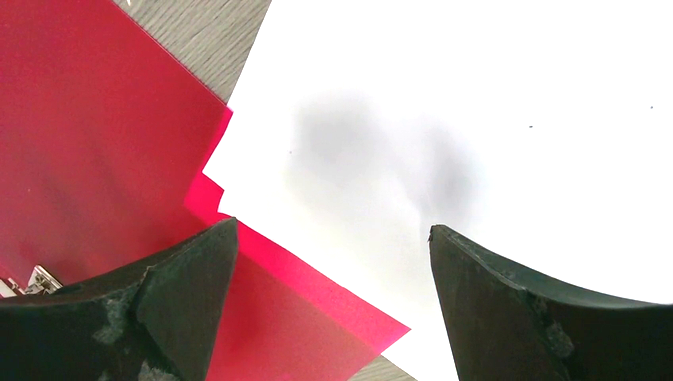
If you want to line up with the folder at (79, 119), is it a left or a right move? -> That's left.
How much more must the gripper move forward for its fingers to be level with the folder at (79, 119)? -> I'd say 8.6 centimetres.
